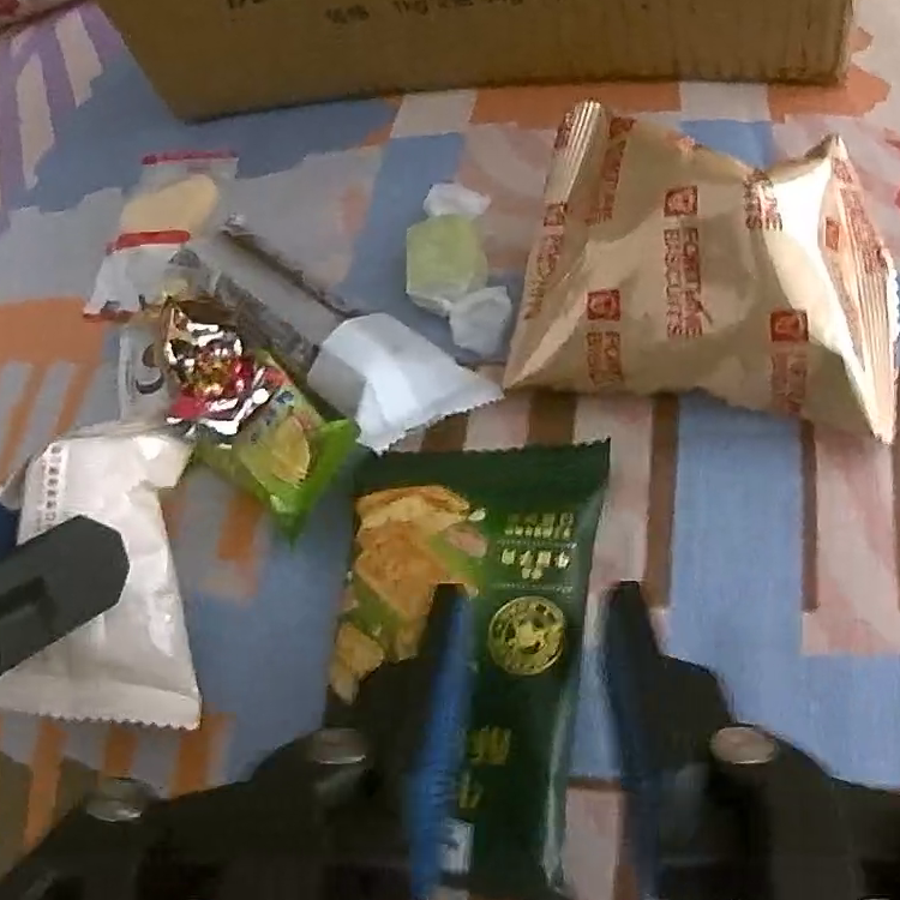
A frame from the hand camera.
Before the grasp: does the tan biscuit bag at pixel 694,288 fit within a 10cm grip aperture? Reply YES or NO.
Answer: YES
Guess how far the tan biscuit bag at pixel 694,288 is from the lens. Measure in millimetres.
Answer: The camera is 131mm from the tan biscuit bag at pixel 694,288.
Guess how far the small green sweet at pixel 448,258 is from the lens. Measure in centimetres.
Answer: The small green sweet at pixel 448,258 sits about 17.2cm away.
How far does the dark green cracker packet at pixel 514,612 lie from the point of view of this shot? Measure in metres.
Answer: 0.122m.
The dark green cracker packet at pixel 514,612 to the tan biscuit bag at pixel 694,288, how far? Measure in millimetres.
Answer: Straight line: 66mm.
